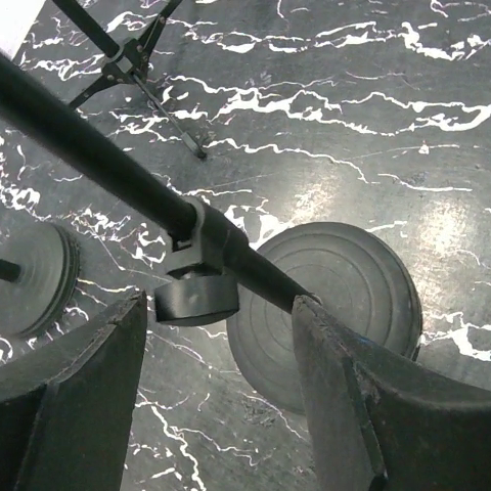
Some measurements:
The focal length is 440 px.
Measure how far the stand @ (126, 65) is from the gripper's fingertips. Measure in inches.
11.9
